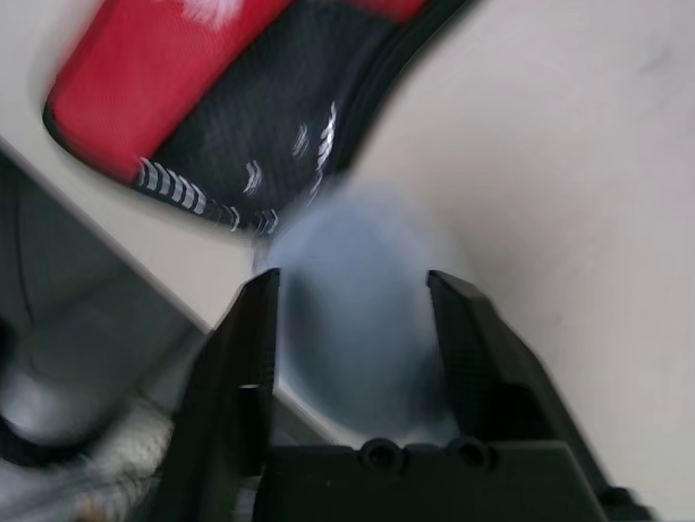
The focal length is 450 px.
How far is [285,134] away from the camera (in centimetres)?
22.0

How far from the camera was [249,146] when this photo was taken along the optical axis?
0.224m

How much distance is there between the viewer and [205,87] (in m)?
0.216

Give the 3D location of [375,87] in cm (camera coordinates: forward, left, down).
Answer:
(20.8, -1.3, -8.1)

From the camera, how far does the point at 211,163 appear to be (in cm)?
22.9

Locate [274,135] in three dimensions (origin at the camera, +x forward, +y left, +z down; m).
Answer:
(0.221, 0.036, -0.062)

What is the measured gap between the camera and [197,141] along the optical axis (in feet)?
0.741

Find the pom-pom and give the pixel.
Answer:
(348, 306)

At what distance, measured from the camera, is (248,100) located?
0.711 feet

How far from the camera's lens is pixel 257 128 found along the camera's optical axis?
0.221 metres

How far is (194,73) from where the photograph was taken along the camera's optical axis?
0.705 feet
